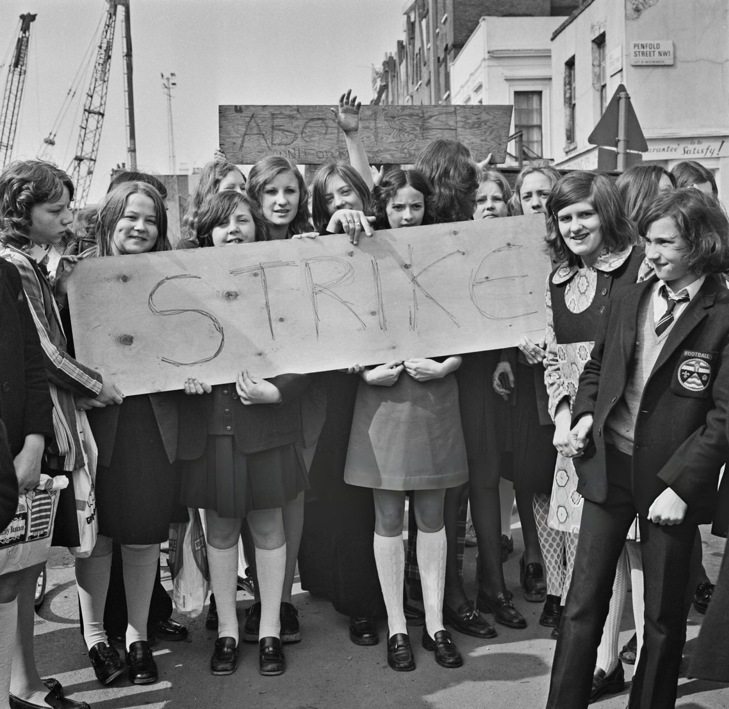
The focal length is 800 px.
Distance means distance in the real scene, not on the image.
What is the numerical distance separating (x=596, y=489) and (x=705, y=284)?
31.2 inches

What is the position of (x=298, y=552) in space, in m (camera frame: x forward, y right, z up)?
(4.25, -0.35, -1.05)

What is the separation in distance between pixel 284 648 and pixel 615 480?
181 cm

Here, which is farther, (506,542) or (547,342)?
(506,542)

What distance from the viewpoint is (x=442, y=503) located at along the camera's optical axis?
3633 mm

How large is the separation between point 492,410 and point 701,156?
659 inches

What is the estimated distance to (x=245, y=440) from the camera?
11.3 ft

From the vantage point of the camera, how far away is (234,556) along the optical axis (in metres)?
3.56

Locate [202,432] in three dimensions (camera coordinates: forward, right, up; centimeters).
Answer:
(350, -71, -34)

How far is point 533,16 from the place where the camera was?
26.2 metres

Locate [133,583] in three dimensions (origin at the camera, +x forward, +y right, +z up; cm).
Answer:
(346, -100, -99)

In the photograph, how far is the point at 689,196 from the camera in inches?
108

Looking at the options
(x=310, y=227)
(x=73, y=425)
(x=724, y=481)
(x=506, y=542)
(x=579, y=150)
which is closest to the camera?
(x=724, y=481)

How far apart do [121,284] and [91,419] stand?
0.59m

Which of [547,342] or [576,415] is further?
[547,342]

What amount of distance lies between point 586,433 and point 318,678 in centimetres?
157

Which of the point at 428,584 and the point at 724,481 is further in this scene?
the point at 428,584

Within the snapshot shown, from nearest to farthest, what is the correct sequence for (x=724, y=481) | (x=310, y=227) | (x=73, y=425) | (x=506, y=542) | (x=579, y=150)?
(x=724, y=481) < (x=73, y=425) < (x=310, y=227) < (x=506, y=542) < (x=579, y=150)

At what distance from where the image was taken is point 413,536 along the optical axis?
13.2ft

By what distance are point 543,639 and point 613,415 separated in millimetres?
1405

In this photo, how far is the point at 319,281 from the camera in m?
3.68

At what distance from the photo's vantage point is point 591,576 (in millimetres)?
2807

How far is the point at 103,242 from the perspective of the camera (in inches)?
141
